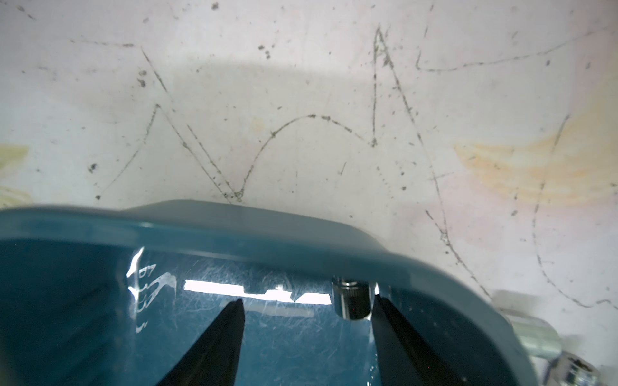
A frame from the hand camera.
small chrome socket position in the image:
(352, 298)
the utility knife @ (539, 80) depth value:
no utility knife in this image
